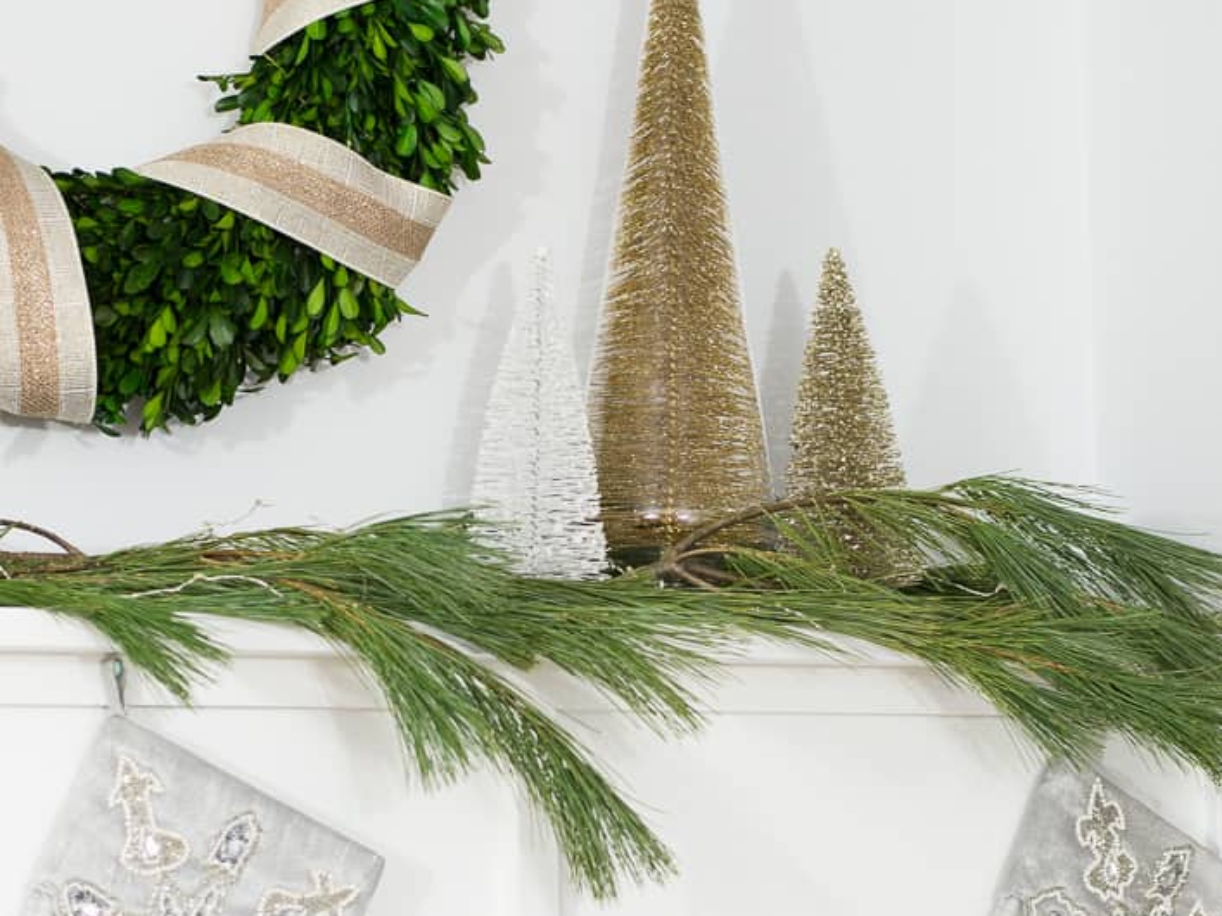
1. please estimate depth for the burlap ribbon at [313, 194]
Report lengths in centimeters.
Looks like 168.0 centimeters.
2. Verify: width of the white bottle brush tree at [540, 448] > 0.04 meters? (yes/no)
Yes
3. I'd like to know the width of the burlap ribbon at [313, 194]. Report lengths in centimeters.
It's about 6.0 centimeters across.
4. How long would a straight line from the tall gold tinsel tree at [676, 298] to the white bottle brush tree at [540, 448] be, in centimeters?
I'd say 15.0 centimeters.
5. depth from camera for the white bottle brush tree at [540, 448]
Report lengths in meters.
The camera is 1.647 meters from the white bottle brush tree at [540, 448].
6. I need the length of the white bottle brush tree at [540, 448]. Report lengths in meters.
I'd guess 0.177 meters.
